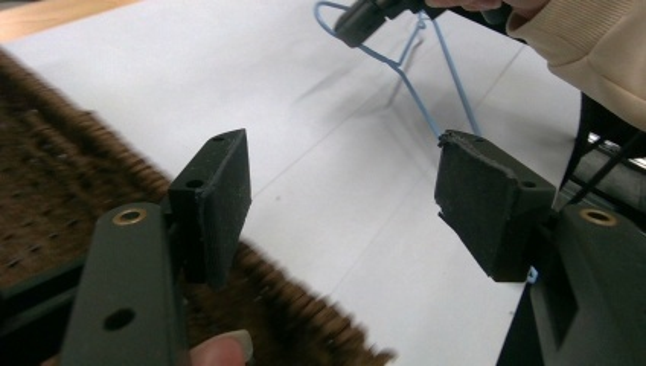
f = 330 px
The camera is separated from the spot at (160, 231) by 2.8 in.
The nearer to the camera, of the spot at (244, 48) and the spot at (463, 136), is the spot at (463, 136).
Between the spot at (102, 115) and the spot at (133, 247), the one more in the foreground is the spot at (133, 247).
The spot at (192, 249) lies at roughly 3.1 in from the camera.
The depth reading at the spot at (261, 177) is 10.3 in.
